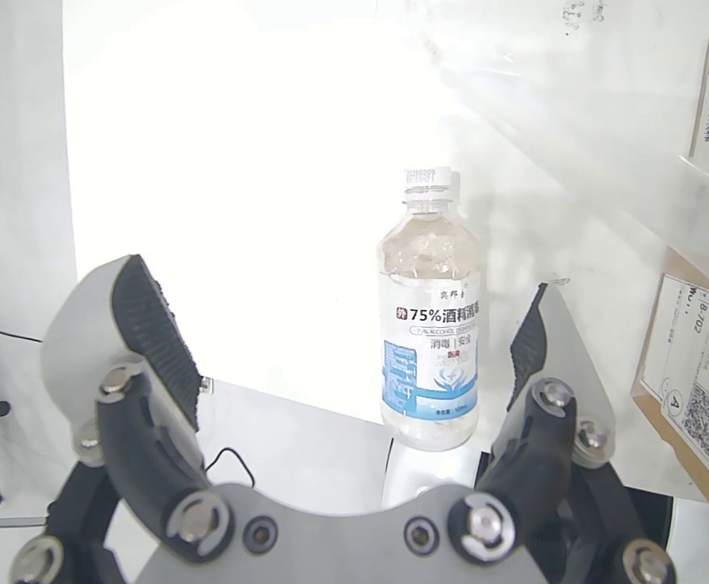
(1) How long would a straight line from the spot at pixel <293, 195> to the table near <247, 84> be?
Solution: about 9.0cm
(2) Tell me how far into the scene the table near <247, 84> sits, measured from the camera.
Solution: about 27.2cm
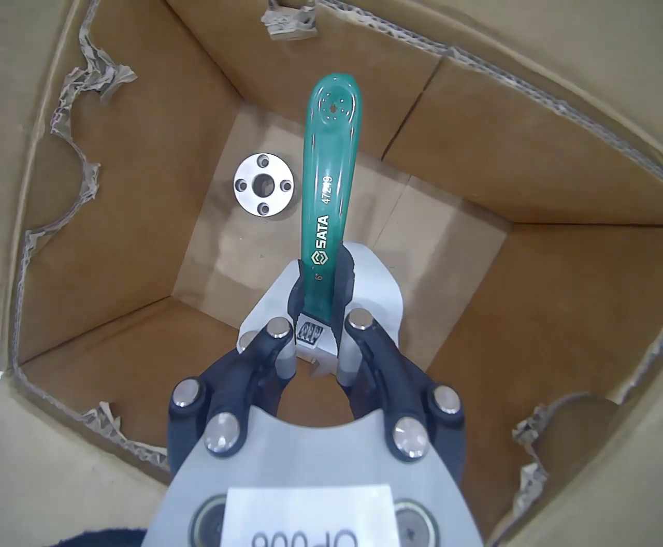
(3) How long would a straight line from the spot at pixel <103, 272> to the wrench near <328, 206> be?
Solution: about 18.4cm
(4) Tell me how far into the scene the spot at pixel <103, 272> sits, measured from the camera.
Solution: about 18.1cm
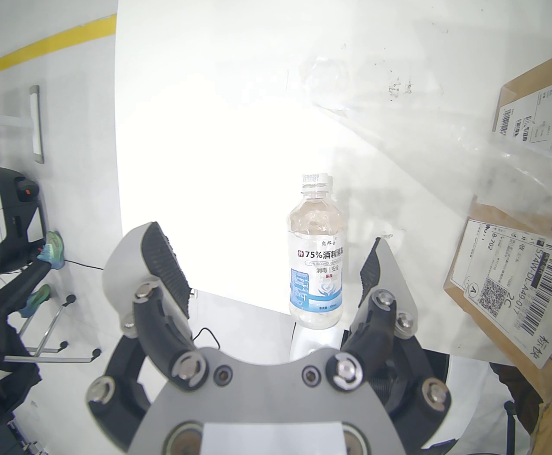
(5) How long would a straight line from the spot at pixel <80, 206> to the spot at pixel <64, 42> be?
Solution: about 95.5cm
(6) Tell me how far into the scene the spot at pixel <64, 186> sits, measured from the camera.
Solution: about 121.1cm
